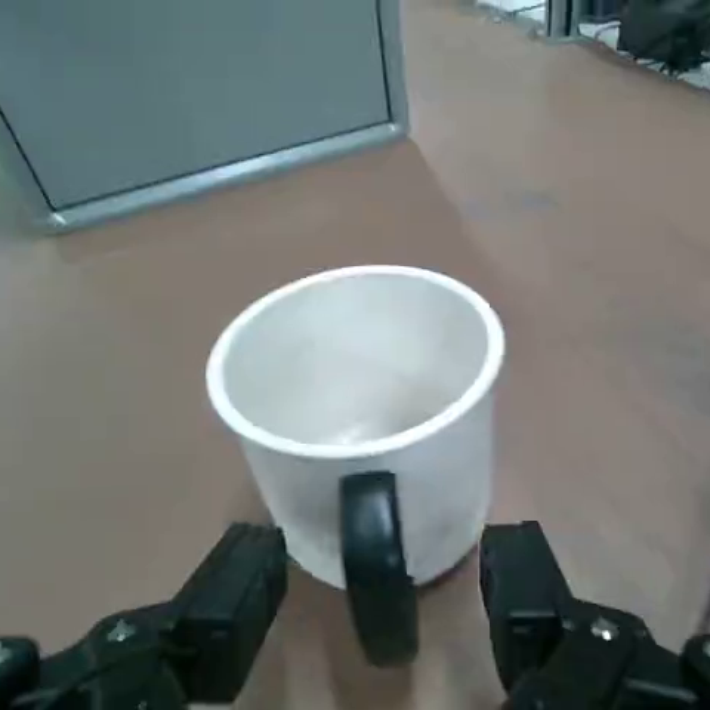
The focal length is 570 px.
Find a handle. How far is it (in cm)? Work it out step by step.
Location: (380, 590)
Edges: (345, 575), (406, 564)
Size in the image = sqrt((406 - 345)**2 + (575 - 564)**2) = 62 px
Physical size ~ 1.4 cm
Distance = focal length * physical size / size in the image = 570 * 1.4 / 62 = 12.9 cm
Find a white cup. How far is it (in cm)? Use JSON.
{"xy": [361, 369], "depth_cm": 21.9}
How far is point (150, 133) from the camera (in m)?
0.47
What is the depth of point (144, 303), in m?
0.37
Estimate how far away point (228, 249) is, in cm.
42.4
